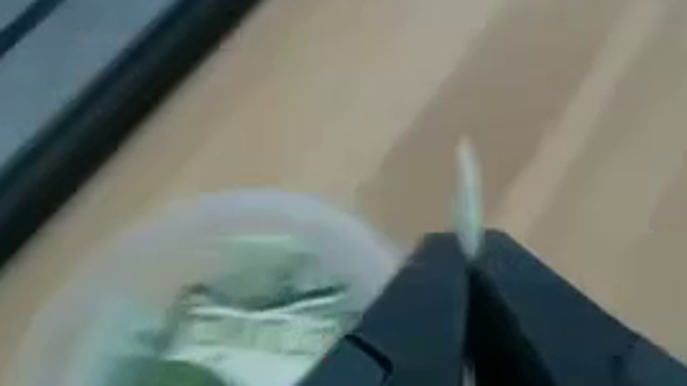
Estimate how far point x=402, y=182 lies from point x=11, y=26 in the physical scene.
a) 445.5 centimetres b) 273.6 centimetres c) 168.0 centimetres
c
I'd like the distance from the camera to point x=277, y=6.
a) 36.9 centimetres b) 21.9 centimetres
a
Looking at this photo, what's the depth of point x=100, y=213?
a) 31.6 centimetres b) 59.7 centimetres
a
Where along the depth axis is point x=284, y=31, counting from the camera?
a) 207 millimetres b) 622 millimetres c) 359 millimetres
c
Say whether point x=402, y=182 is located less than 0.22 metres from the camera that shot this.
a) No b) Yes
a
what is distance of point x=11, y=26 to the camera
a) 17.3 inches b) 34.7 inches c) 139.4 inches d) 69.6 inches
d
